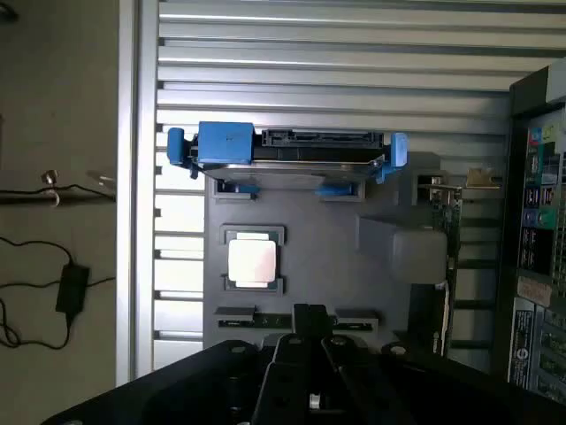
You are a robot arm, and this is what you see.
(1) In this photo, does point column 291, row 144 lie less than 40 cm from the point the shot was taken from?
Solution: Yes.
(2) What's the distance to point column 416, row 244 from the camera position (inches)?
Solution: 7.2 in.
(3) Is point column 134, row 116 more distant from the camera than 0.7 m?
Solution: No.
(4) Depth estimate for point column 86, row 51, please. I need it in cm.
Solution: 115.7 cm.
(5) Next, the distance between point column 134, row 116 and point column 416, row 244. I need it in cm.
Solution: 27.9 cm.
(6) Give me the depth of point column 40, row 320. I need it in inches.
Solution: 47.8 in.
